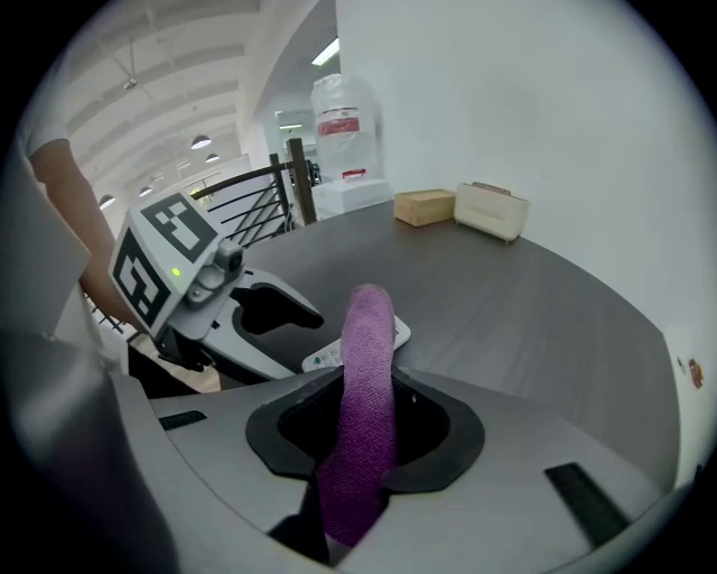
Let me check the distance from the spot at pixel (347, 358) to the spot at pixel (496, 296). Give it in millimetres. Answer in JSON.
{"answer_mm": 293}
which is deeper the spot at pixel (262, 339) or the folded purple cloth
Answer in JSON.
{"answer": "spot at pixel (262, 339)"}
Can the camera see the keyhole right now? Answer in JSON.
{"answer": false}
